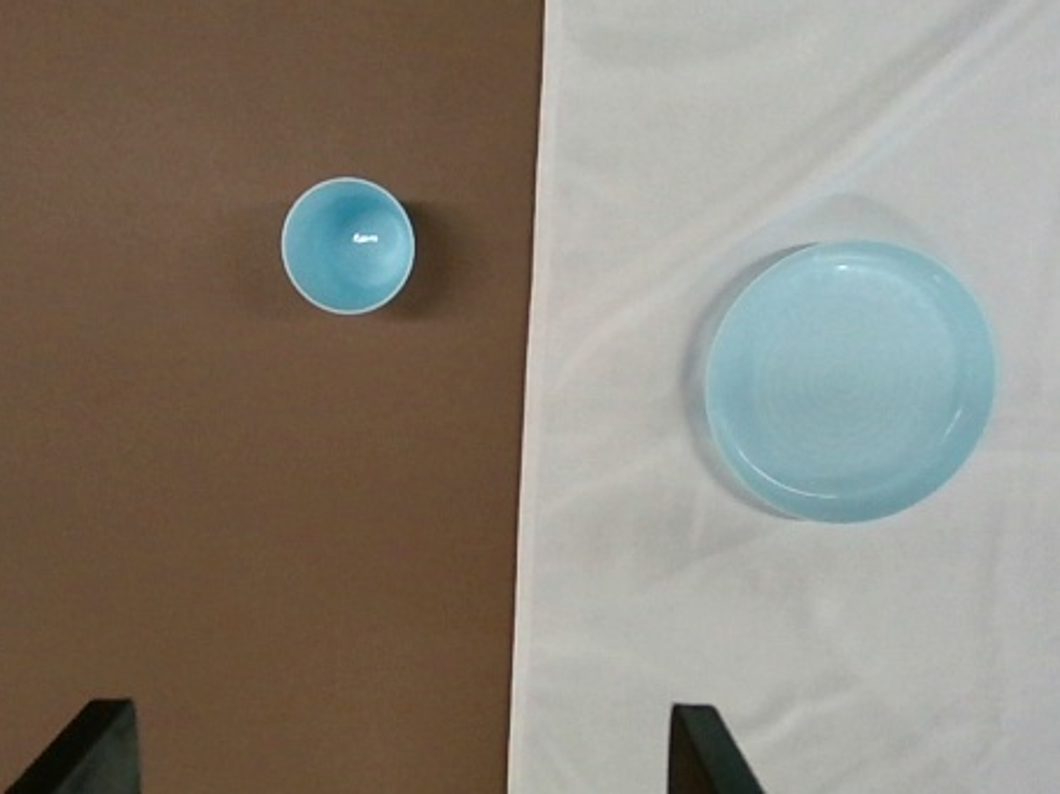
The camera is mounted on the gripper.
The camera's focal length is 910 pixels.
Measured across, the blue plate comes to 19.1 centimetres.
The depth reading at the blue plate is 59.1 centimetres.
